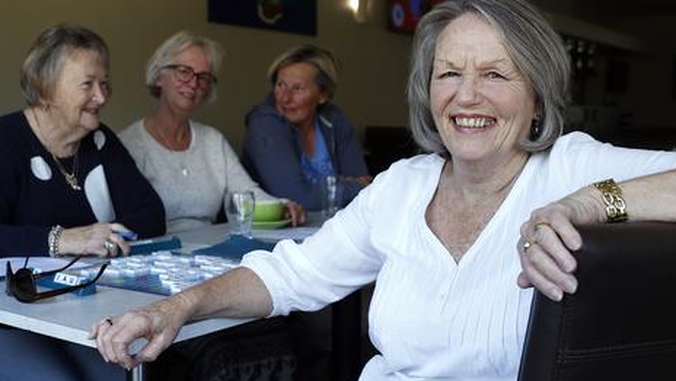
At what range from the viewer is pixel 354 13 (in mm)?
7330

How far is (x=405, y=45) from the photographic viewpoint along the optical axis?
8239mm

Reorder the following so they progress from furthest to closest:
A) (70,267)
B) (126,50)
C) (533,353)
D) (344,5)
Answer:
(344,5) → (126,50) → (70,267) → (533,353)

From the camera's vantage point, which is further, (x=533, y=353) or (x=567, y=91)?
(x=567, y=91)

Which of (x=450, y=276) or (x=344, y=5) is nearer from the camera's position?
(x=450, y=276)

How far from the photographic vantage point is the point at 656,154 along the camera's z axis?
1235 mm

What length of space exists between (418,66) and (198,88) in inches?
66.1

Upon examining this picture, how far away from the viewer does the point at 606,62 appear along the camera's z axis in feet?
44.2

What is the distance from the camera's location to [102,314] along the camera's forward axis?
1.42 m

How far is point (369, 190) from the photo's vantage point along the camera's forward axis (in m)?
1.56

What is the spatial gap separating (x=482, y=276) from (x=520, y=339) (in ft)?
0.38

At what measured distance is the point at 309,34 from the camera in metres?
6.77

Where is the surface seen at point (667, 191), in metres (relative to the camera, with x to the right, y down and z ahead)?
(0.40, 0.00, 1.03)

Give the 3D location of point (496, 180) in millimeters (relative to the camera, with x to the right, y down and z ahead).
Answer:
(267, -17, 1423)

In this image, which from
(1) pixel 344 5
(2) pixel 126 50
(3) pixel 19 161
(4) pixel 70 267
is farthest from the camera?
(1) pixel 344 5

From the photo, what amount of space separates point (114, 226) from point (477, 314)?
3.40ft

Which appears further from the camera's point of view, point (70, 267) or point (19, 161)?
point (19, 161)

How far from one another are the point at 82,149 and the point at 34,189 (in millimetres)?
232

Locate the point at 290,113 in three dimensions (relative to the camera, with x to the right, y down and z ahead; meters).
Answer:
(-0.20, -0.32, 3.46)

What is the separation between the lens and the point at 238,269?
1557 mm

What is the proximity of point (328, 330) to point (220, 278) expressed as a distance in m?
1.28

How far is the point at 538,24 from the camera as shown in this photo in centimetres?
137

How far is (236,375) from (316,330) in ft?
1.40
